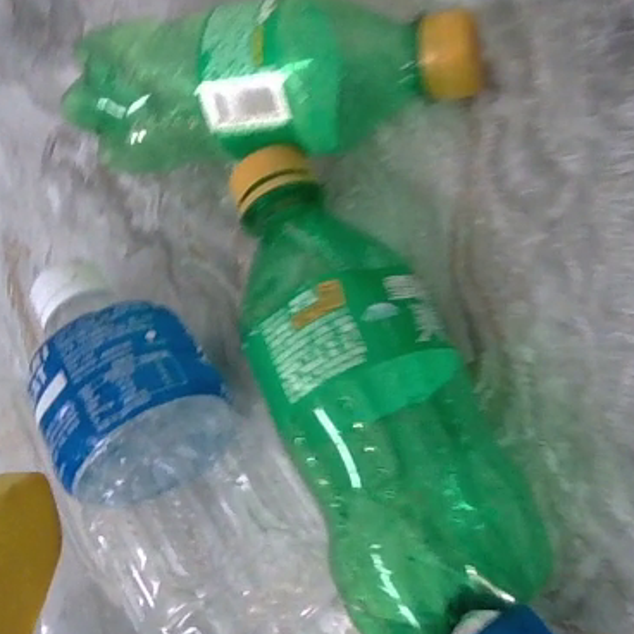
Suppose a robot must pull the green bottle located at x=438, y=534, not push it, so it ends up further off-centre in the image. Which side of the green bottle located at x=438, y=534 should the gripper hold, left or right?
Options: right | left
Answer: right
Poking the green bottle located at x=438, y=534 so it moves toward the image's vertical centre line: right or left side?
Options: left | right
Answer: right
